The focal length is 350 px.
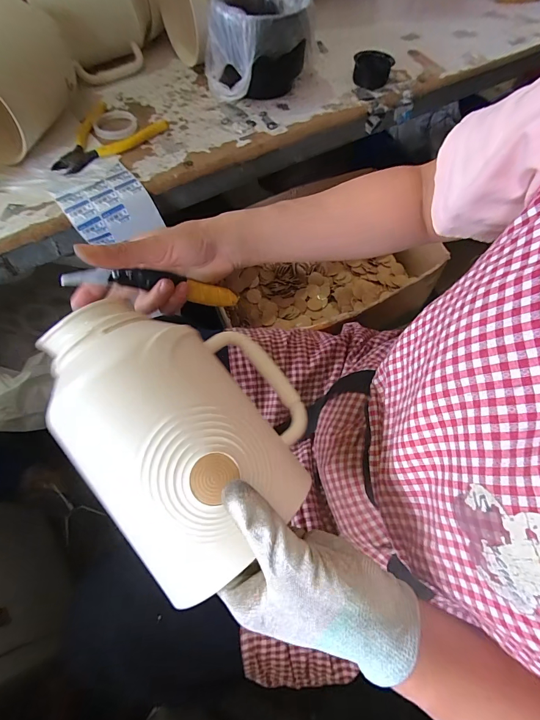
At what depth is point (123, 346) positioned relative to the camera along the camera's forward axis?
24.0 cm

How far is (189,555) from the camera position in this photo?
0.22m

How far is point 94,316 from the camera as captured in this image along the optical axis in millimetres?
267

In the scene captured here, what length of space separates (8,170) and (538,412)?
65.1cm

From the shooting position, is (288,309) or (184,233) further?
(288,309)

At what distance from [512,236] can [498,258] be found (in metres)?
0.02

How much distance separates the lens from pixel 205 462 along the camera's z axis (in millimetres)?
227

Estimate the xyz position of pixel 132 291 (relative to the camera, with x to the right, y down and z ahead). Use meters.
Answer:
(-0.142, -0.070, 0.355)

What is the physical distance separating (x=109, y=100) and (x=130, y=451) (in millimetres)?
626

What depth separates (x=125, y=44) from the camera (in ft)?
2.07

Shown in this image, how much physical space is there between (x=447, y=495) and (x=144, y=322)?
25.0 centimetres

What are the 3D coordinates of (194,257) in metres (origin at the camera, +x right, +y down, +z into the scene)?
(-0.069, -0.094, 0.316)

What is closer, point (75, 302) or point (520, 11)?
point (75, 302)

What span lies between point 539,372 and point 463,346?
0.04 metres

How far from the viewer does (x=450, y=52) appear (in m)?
0.68

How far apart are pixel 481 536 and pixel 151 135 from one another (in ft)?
2.04

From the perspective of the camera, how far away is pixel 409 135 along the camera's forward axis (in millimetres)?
1216

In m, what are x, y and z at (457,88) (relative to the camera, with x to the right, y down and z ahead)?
(0.370, -0.535, 0.682)

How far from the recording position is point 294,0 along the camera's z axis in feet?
1.75

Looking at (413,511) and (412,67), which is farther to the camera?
(412,67)

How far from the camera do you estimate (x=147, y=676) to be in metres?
0.77

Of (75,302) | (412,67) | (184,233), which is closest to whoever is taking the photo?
(184,233)

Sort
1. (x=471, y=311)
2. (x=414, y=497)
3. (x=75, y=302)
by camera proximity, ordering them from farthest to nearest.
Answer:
1. (x=75, y=302)
2. (x=414, y=497)
3. (x=471, y=311)
